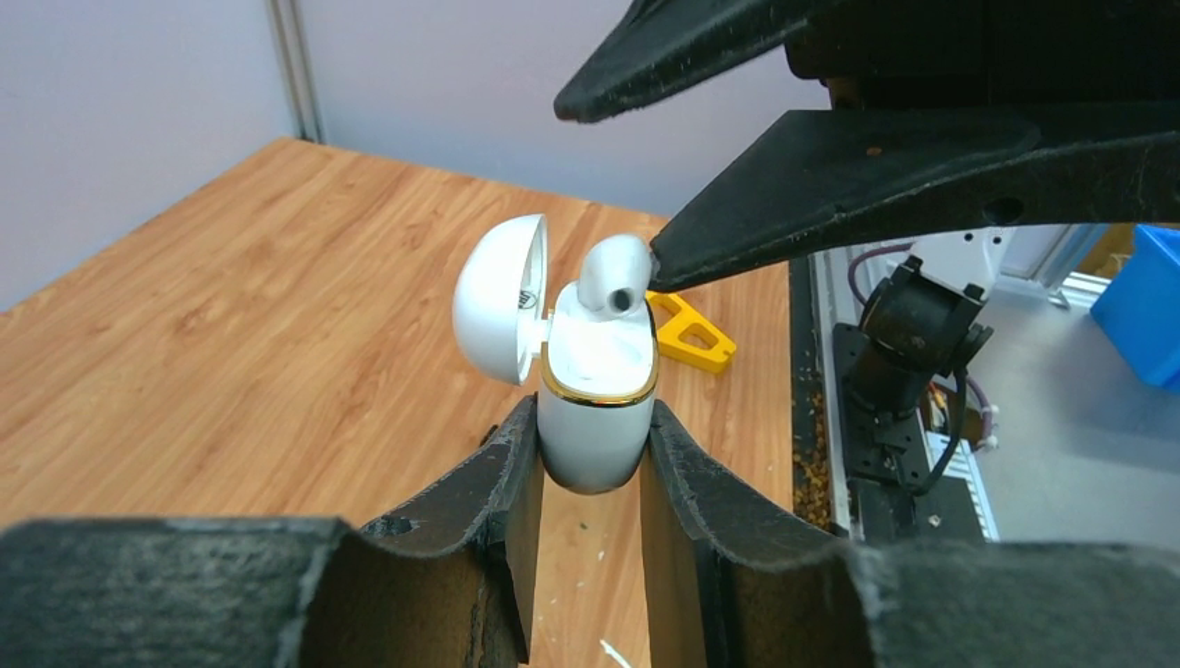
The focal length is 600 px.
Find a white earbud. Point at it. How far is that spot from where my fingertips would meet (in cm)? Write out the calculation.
Where the fingertips would meet: at (595, 410), depth ~ 14.9 cm
White earbud: at (617, 265), depth ~ 12.6 cm
Ahead = object depth - fingertip depth = 12.6 - 14.9 = -2.3 cm
Right of the fingertips ~ 0.5 cm
Down from the fingertips ~ -3.3 cm
Total distance = sqrt(ahead**2 + right**2 + down**2) = sqrt((-2.3)**2 + 0.5**2 + (-3.3)**2) = 4.1 cm
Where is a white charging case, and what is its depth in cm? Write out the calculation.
Location: (600, 358)
Edge pixels: (487, 234), (642, 451)
Span in pixels = sqrt((642 - 487)**2 + (451 - 234)**2) = 267 px
Real span ~ 5.1 cm
Distance = focal length * real span / span in pixels = 600 * 5.1 / 267 = 11.5 cm
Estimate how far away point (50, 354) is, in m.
0.502
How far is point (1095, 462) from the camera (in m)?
0.542
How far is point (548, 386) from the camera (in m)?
0.108
